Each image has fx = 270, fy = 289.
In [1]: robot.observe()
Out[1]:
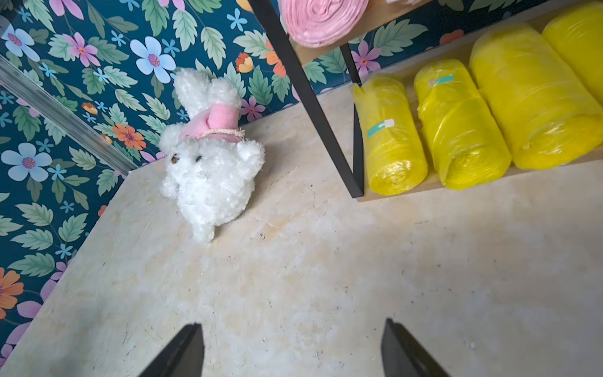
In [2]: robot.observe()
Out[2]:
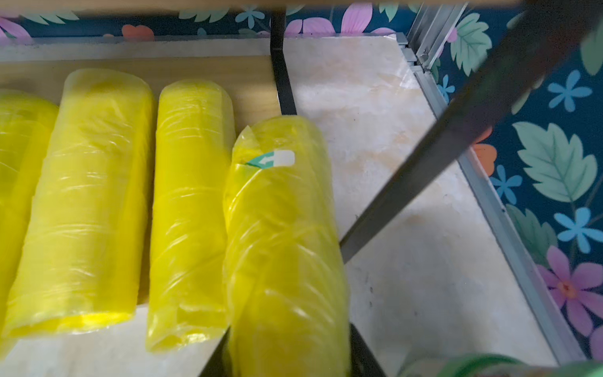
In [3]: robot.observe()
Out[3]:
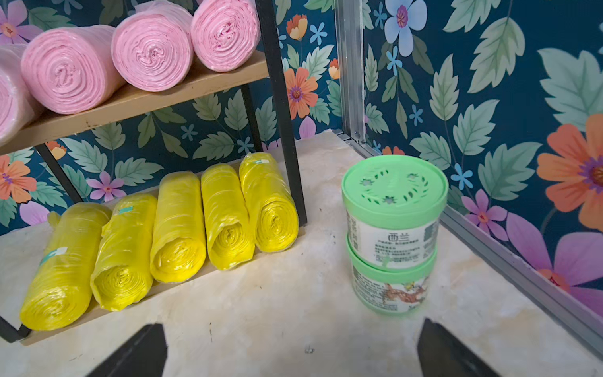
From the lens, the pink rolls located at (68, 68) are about 159 mm away.
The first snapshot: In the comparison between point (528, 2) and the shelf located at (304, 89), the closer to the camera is the shelf located at (304, 89).
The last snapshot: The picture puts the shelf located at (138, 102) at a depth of 182 mm.
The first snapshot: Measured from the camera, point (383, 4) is 151 mm away.
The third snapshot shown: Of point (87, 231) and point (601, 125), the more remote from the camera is point (87, 231).
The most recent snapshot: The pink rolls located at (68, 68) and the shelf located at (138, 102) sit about 41 mm from each other.
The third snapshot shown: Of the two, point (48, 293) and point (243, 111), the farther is point (243, 111).
